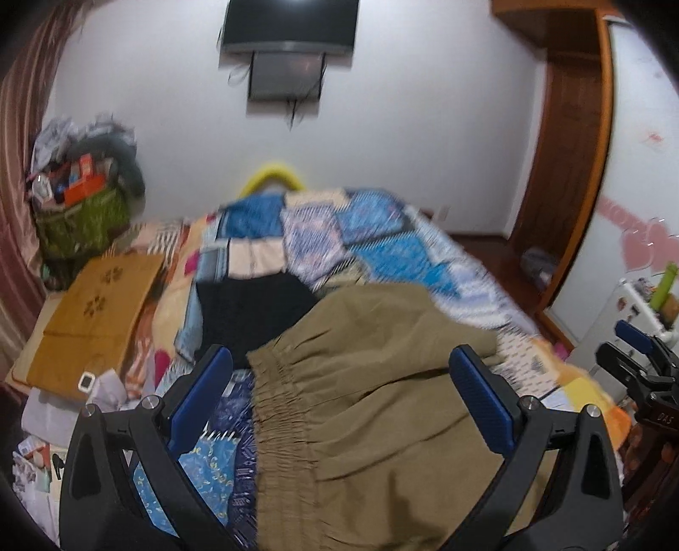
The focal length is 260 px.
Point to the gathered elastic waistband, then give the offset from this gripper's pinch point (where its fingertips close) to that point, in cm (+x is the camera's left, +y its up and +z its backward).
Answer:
[279, 407], offset (6.7, -11.3, -12.4)

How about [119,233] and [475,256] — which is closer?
[119,233]

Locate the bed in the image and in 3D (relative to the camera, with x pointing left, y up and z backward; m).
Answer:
(424, 254), at (-0.237, 0.055, -0.709)

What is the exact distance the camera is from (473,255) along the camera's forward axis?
1941mm

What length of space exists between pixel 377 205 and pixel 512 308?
1.736 ft

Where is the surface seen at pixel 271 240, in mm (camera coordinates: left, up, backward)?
(197, 93, -720)

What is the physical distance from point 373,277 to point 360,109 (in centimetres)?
130.9

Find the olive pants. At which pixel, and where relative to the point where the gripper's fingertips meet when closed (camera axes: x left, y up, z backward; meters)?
(373, 407), offset (-0.035, -0.106, -0.116)

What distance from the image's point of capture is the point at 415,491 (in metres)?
0.16

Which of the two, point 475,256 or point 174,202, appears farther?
point 475,256

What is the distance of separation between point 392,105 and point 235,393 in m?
1.68

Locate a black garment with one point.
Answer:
(250, 313)

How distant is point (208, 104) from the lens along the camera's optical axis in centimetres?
111.4

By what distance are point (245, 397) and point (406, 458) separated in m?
0.24

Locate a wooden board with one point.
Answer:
[93,313]

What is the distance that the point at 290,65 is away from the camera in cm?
105.3

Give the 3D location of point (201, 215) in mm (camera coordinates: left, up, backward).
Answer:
(898, 372, -1483)

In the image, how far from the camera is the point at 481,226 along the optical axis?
2141mm

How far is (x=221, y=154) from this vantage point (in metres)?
1.31

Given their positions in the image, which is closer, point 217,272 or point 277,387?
point 277,387

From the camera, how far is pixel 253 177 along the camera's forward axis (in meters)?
1.45

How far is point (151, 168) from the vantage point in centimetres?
120.2
